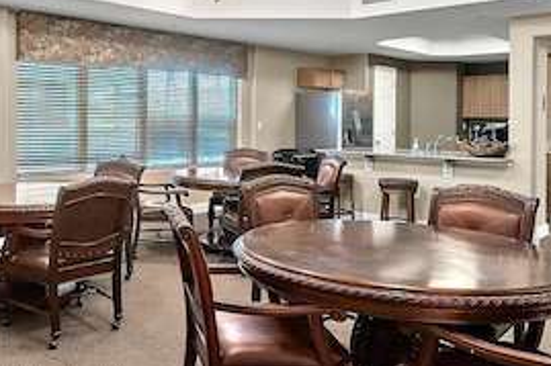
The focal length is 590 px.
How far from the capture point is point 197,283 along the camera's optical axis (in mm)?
2139

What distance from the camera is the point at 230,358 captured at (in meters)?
2.19

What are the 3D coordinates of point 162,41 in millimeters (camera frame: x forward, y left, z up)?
(7269, 1453, 1809)

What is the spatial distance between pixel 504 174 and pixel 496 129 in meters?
3.29

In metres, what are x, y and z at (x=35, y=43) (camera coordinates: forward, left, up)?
(5.78, 2.52, 1.46)

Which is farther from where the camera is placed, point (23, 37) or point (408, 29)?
point (408, 29)

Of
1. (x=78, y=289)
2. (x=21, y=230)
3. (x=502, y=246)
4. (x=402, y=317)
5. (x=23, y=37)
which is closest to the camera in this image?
(x=402, y=317)

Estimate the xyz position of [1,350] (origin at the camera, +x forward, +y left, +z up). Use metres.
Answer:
(3.20, 1.55, -0.94)

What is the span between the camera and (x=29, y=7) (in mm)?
5489

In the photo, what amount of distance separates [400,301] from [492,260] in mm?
643

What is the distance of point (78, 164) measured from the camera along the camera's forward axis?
21.4 feet

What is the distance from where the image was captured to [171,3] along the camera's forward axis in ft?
20.2

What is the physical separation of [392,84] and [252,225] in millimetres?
7989

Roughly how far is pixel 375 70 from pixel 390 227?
748 cm

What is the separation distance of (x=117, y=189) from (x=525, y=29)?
16.5 feet

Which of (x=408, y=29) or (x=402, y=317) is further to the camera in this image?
(x=408, y=29)

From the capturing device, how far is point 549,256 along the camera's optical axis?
268 cm

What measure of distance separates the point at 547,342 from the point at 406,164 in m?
3.52

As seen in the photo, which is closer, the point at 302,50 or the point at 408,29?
the point at 408,29

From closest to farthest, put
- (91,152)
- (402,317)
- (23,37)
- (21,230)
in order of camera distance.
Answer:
(402,317) → (21,230) → (23,37) → (91,152)

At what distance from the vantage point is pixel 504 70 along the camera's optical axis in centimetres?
1104

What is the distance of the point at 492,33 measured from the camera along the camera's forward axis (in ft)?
26.0

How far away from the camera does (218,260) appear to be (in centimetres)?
551
